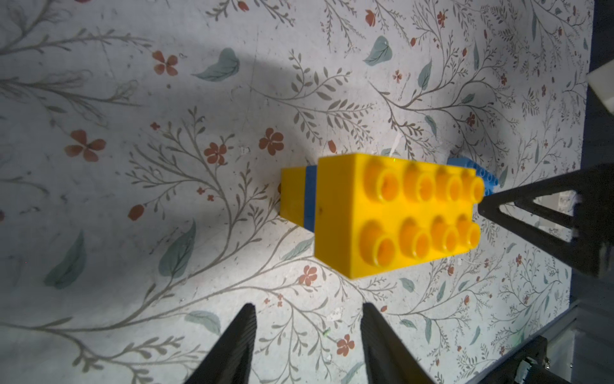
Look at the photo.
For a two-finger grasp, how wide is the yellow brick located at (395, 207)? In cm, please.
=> 3.0 cm, roughly.
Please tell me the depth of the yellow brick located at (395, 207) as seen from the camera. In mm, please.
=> Close to 61 mm.
